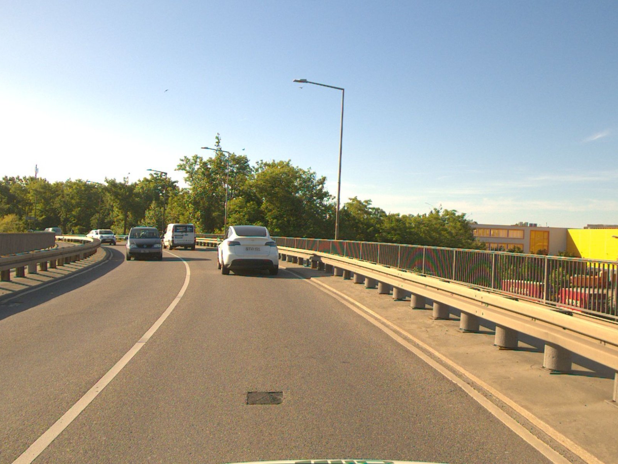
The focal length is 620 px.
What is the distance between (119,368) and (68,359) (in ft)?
3.29

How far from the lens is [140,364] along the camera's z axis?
709cm

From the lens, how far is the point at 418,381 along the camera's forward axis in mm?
6379

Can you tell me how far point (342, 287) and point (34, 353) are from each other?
8990 mm

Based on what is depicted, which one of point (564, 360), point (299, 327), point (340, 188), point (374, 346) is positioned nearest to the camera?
point (564, 360)

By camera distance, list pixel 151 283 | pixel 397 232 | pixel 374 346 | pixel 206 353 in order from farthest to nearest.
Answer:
pixel 397 232 → pixel 151 283 → pixel 374 346 → pixel 206 353

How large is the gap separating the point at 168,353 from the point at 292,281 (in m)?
10.6

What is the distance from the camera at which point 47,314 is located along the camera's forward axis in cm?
1117

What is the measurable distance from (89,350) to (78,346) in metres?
0.43

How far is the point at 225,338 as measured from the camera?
8800mm

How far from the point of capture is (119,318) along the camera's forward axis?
1086cm

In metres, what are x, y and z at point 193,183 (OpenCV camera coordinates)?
(-13.10, -5.26, 70.62)

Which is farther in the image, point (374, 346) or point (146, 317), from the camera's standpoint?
point (146, 317)

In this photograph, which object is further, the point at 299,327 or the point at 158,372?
the point at 299,327

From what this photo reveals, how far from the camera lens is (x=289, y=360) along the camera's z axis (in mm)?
7407

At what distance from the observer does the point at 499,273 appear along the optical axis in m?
14.6

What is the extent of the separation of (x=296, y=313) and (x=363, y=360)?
4067mm

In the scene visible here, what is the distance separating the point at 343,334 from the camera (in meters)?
9.13

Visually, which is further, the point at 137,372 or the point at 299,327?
the point at 299,327

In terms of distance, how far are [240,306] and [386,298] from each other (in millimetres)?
3082

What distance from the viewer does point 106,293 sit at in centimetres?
1469

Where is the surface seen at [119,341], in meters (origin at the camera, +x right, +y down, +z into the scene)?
(-2.59, 1.42, 8.54)

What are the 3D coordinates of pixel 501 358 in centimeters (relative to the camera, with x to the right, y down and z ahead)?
(218, 136, 705)
